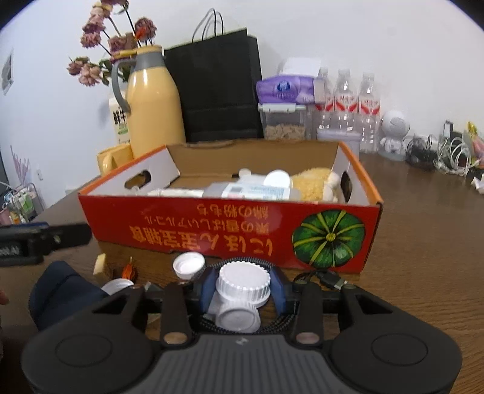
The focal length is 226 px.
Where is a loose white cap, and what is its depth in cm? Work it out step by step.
Position in the image: (188, 264)
Edges: (176, 275), (201, 254)
Apparent span = √((201 − 176)² + (275 − 254)²) = 33 px
Real span ≈ 3.1 cm
Depth = focal length × real span / apparent span = 226 × 3.1 / 33 = 21.2 cm
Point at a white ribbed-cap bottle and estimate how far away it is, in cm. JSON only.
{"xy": [243, 283], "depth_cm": 12.6}
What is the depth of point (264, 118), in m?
0.487
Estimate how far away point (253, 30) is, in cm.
46.8
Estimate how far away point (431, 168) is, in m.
0.418
